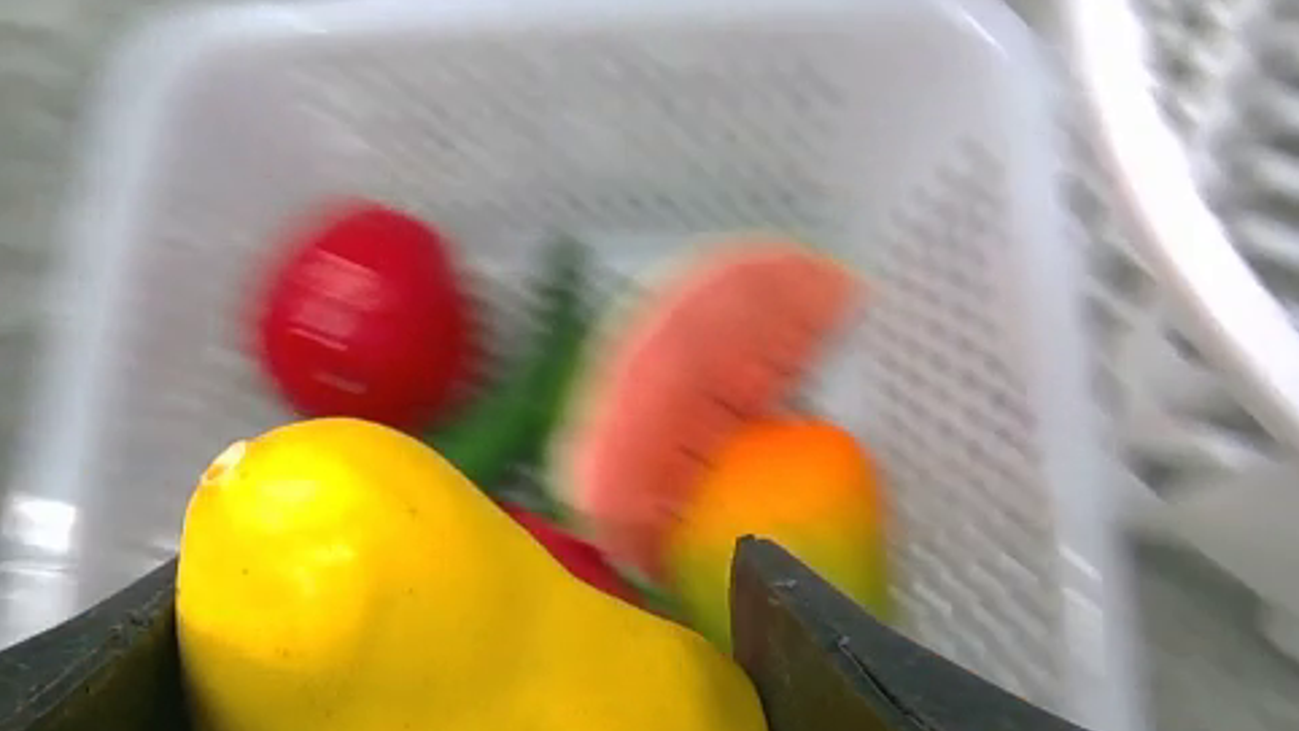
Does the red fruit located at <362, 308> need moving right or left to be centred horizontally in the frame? Right.
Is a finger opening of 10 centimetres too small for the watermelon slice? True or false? False.
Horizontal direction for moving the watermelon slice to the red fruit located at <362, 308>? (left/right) Left.
